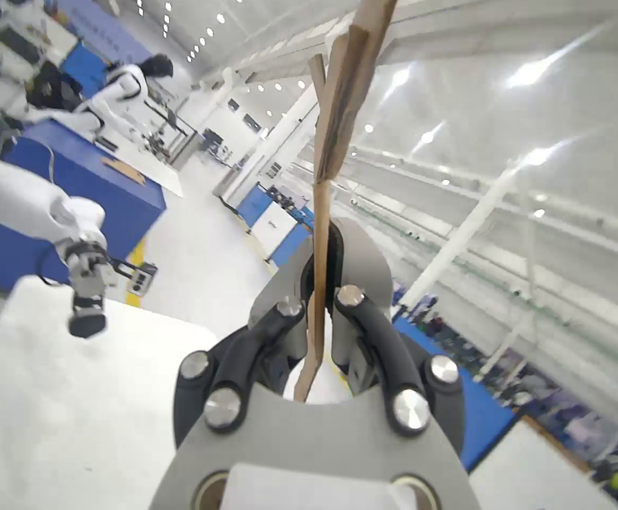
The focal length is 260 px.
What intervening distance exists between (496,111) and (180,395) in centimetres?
504.5

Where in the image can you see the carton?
(339,105)

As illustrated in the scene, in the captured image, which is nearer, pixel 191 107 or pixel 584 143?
pixel 584 143

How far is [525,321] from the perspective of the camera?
14.677 feet

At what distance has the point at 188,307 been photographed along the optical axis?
236.9 cm

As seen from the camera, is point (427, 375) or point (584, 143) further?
point (584, 143)

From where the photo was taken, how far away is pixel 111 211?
1190 millimetres

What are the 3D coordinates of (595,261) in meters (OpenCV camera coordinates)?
(4.400, 0.126, 3.620)

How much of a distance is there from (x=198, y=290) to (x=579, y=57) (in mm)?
4929

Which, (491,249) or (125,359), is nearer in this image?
(125,359)

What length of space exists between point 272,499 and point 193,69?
8.771m

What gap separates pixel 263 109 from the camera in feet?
21.753

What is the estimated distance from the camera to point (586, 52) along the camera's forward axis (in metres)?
2.276

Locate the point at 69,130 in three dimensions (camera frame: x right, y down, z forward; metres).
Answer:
(-1.271, -0.651, 1.220)

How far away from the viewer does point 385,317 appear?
0.083 metres

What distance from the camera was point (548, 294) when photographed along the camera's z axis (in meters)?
4.313

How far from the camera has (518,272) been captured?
14.947 feet

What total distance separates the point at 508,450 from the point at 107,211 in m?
3.476
